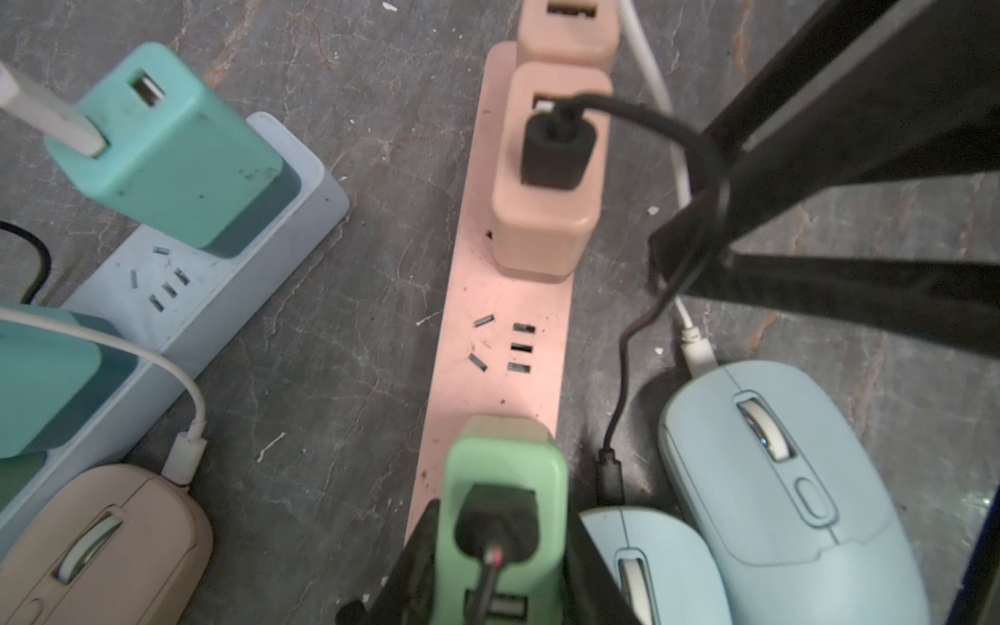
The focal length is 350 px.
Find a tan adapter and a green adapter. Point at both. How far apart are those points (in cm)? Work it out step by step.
Tan adapter: at (567, 31), depth: about 8.8 cm
Green adapter: at (185, 170), depth: about 9.9 cm
Gap in the image plane: about 10.9 cm
Depth gap = 9.9 - 8.8 = 1.1 cm
Straight-line distance = sqrt(gap in the image plane^2 + depth gap^2) = sqrt(10.9^2 + 1.1^2) = 11.0 cm
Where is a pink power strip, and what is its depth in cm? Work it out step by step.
Position in the image: (498, 365)
Opposite edges: (448, 287), (570, 308)
Size in pixels = sqrt((570 - 448)^2 + (308 - 287)^2) = 124 px
Real size: about 4.2 cm
Distance from the camera = focal length * real size / size in pixels = 350 * 4.2 / 124 = 11.9 cm
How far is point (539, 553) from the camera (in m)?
0.068
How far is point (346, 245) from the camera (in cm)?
16.1
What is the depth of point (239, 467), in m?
0.148
